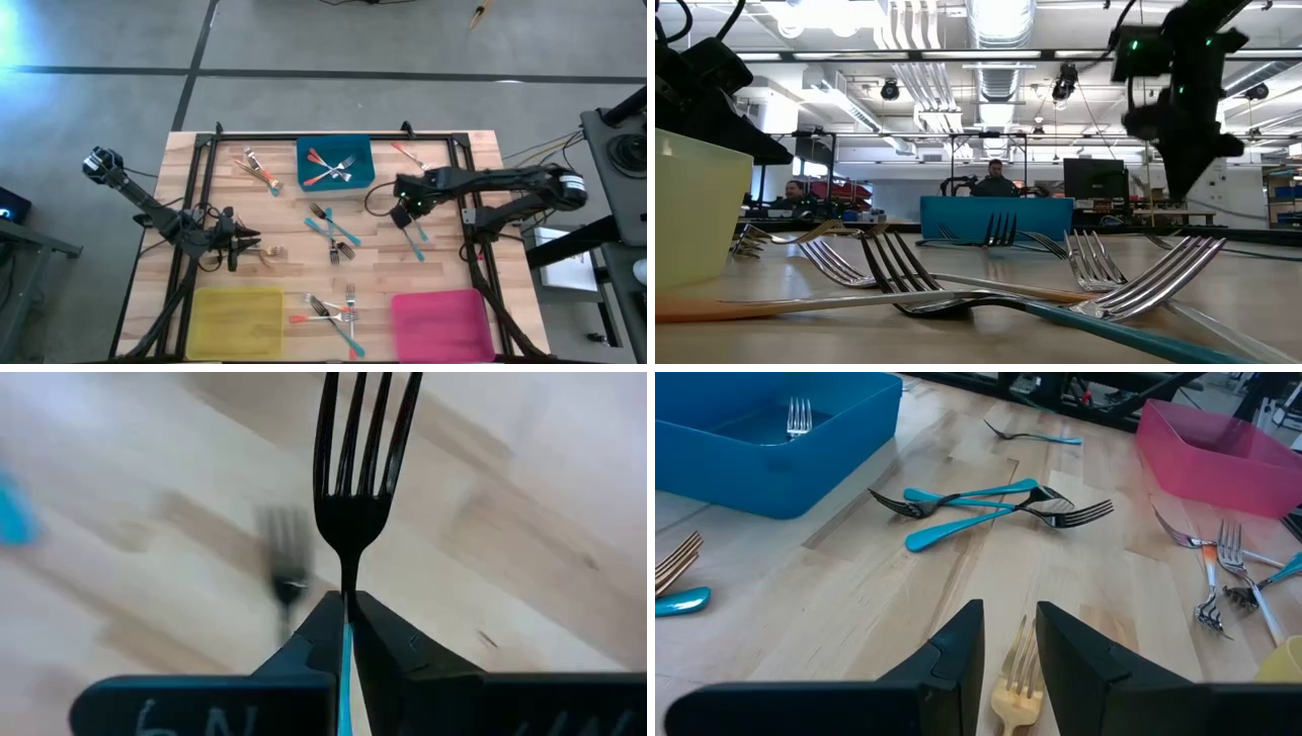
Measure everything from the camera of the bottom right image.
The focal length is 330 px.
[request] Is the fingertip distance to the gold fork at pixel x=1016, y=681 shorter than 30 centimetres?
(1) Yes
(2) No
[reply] 1
